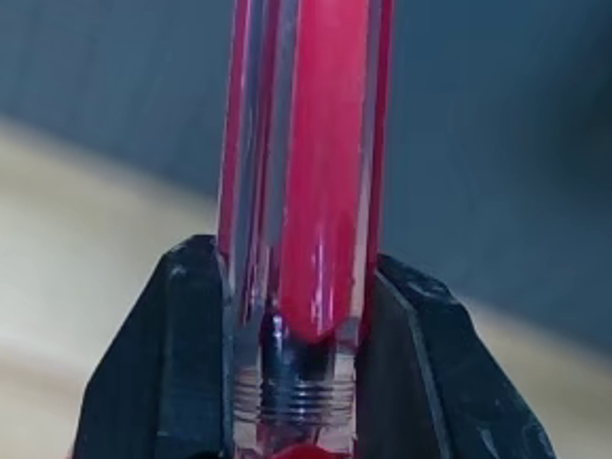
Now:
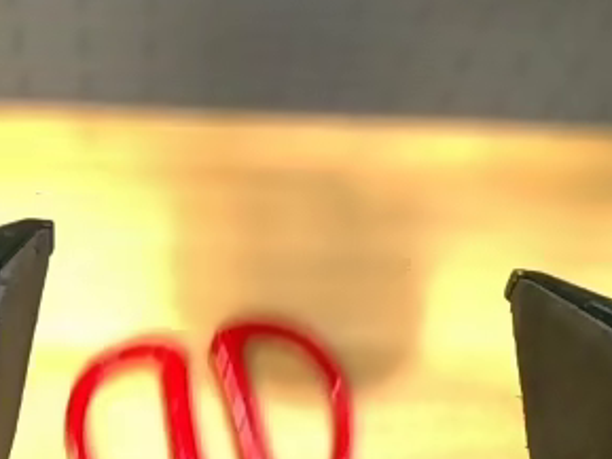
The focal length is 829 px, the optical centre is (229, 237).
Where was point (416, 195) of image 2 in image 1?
hidden
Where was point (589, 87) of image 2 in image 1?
[588, 313]
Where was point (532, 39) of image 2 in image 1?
[558, 255]
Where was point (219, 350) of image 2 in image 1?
hidden
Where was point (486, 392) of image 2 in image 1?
out of view
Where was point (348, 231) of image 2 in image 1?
hidden
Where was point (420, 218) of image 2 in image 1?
hidden
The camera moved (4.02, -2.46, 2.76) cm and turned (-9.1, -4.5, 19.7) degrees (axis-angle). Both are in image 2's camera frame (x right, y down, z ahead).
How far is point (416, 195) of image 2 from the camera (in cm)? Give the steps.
Match in image 1: hidden, so can't triangulate
Depth by eye ≈ 32.9 cm
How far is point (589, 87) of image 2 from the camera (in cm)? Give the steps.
Match in image 1: (588, 313)
Lens distortion: small
Corrected for the turn = (588, 313) rotated by (9.1, 4.5, -19.7) degrees = (653, 41)
Parallax in x = 653 - 589 = 64 px
Pixels from centre = 653 - 229 = 424 px
Depth = (focal length · move right - pixels from centre · move ahead) / parallax = (829 · 4.02 - 424 · 2.76) / 64 = (3332.58 - 1170.24) / 64 = 2162.34 / 64 = 33.8 cm
